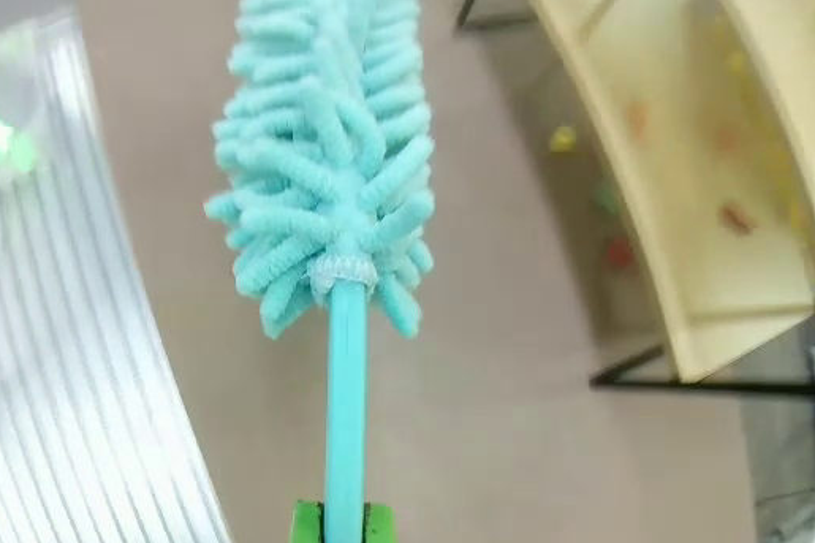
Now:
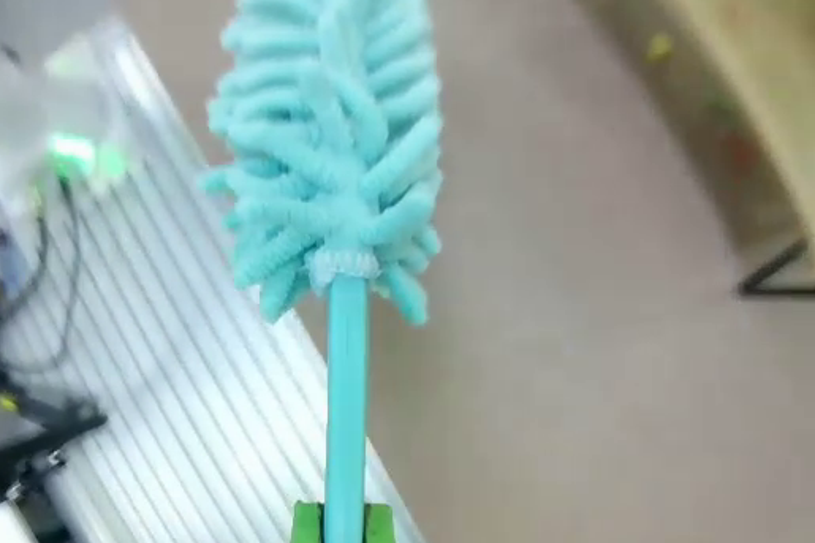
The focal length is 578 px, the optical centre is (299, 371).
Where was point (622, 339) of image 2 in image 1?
[473, 411]
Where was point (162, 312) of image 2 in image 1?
[33, 318]
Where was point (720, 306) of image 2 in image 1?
[579, 394]
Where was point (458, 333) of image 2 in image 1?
[313, 381]
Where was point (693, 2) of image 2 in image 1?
[601, 103]
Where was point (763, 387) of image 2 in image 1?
[610, 474]
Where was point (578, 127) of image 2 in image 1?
[464, 207]
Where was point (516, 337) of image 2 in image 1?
[369, 395]
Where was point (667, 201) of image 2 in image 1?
[537, 288]
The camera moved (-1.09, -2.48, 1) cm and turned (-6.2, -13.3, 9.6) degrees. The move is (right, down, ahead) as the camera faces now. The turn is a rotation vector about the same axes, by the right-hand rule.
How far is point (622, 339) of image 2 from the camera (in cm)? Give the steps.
In image 1: (473, 411)
Lens distortion: too large to triangulate
Depth: about 44.9 cm
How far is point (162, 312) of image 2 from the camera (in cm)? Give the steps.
In image 1: (33, 318)
Lens distortion: too large to triangulate
Depth: about 73.2 cm
